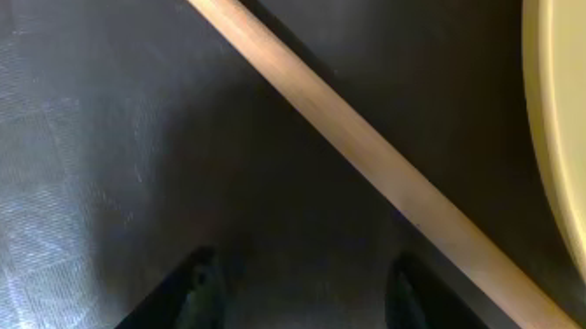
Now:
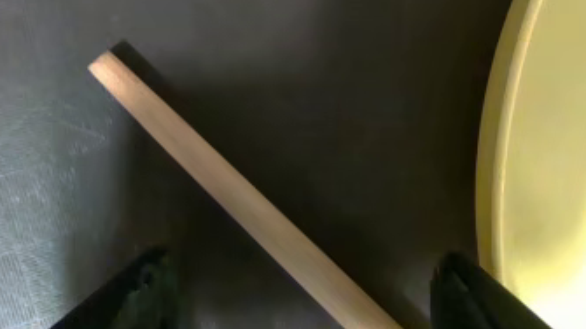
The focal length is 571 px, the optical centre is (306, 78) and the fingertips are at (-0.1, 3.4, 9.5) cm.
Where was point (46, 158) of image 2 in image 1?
[71, 13]
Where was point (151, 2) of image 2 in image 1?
out of view
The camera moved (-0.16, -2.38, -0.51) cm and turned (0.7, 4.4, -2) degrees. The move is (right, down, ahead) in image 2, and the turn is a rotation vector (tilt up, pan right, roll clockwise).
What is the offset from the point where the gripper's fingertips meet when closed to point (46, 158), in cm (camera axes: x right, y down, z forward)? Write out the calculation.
Match in image 1: (71, 13)
Lens distortion: small
Corrected for the turn = (71, 13) rotated by (-0.7, -4.4, 2) degrees = (21, 9)
Parallax in y = 9 - 158 = -149 px
Pixels from centre = 9 - 78 = -69 px
Depth = (focal length * move down - pixels from centre * move ahead) / parallax = (571 * (-2.38) - (-69) * (-0.51)) / (-149) = (-1358.98 - 35.19) / (-149) = -1394.17 / (-149) = 9.4 cm
Right of the camera = (x - centre x) * depth / focal length = (46 - 306) * 9.4 / 571 = -4.3 cm
Down from the camera = (y - centre y) * depth / focal length = (158 - 78) * 9.4 / 571 = 1.3 cm
Offset = (right, down, depth) - fingertips = (-4.3, 1.3, 9.4) - (-0.1, 3.4, 9.5) = (-4.2, -2.1, -0.1) cm
Between the fingers? no
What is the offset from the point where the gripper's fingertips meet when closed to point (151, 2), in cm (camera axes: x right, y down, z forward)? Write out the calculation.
Match in image 1: out of view, so can't triangulate
Estimated depth ~ 9.6 cm
Right of the camera = (x - centre x) * depth / focal length = (151 - 306) * 9.6 / 571 = -2.6 cm
Down from the camera = (y - centre y) * depth / focal length = (2 - 78) * 9.6 / 571 = -1.3 cm
Offset = (right, down, depth) - fingertips = (-2.6, -1.3, 9.6) - (-0.1, 3.4, 9.5) = (-2.5, -4.7, 0.1) cm
Between the fingers? no
